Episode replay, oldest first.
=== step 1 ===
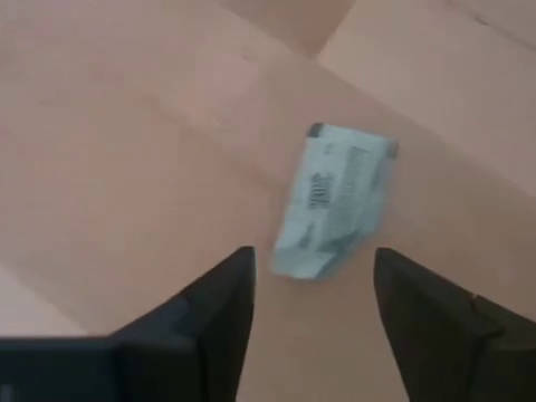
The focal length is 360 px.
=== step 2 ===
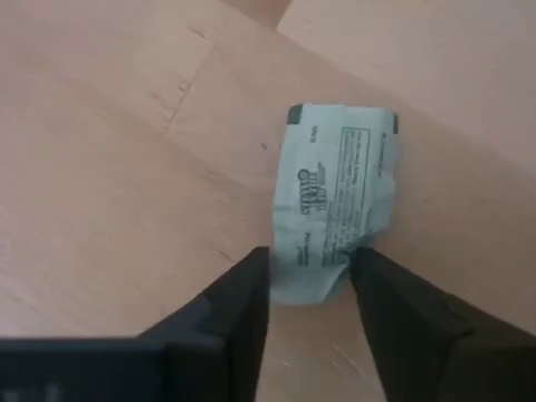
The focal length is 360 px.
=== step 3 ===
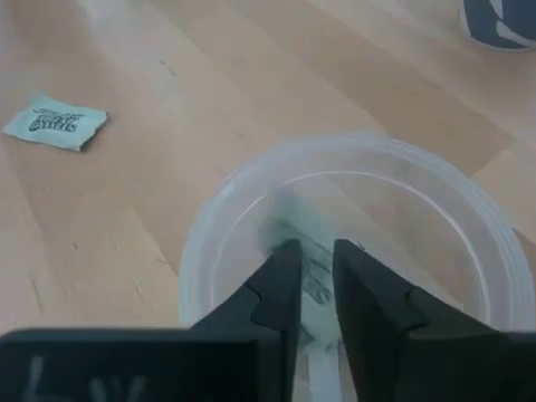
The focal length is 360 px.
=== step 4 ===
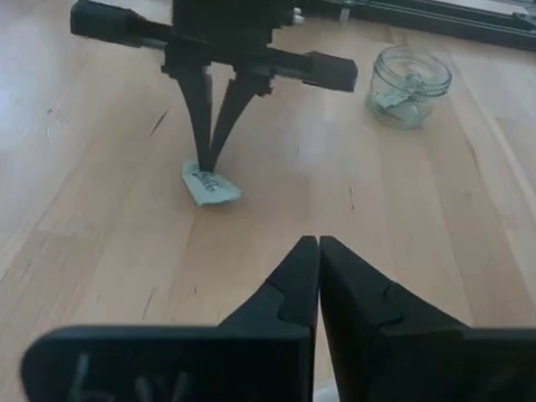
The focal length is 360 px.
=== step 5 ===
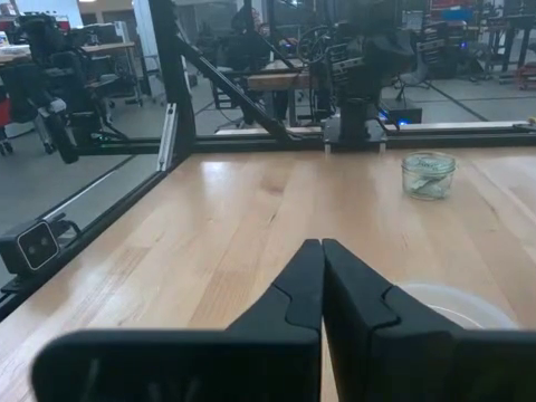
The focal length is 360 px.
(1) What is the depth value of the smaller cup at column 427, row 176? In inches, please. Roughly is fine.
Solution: I'd say 19 inches.
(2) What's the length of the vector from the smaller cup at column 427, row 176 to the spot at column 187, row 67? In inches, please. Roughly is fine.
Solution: I'd say 21 inches.
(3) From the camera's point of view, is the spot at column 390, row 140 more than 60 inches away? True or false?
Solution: False.
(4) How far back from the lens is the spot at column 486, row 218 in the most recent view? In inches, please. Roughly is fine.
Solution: Close to 17 inches.
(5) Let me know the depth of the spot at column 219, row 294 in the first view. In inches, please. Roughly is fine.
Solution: 3 inches, roughly.
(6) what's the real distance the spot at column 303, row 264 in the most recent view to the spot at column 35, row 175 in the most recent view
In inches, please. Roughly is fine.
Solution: Estimated: 148 inches.
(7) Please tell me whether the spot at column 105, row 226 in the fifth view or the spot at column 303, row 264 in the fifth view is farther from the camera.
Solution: the spot at column 105, row 226 in the fifth view
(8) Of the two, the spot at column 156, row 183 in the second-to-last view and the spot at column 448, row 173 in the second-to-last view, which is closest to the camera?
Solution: Should be the spot at column 156, row 183 in the second-to-last view.
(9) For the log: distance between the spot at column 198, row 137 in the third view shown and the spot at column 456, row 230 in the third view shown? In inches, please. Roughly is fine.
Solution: Close to 6 inches.
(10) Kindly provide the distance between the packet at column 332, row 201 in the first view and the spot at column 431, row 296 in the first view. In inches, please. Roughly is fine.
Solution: Roughly 3 inches.
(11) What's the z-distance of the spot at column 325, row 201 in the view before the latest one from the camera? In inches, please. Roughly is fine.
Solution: I'd estimate 11 inches.
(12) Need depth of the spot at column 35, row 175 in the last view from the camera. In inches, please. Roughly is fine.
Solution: 128 inches from the camera.
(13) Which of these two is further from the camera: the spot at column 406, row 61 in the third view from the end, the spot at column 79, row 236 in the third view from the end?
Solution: The spot at column 406, row 61 in the third view from the end, it's more distant.
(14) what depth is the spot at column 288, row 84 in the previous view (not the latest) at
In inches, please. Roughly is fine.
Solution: Its depth is about 15 inches.
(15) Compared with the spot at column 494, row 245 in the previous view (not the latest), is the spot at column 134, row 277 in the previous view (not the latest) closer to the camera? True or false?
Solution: True.
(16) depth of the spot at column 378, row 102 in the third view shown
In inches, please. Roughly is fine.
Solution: Close to 9 inches.
